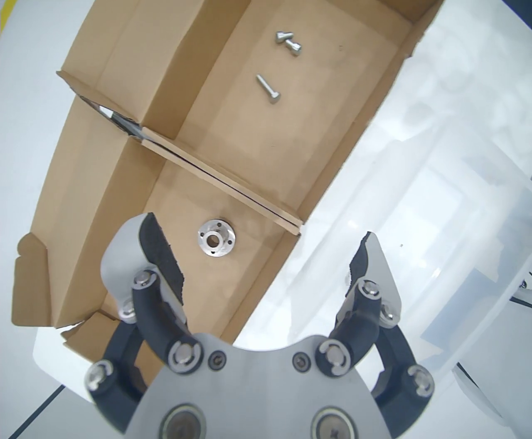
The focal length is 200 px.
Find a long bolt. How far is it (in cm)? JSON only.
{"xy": [267, 90], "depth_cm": 25.6}
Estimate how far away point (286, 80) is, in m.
0.259
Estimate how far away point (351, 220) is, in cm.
28.6
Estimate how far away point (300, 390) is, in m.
0.052
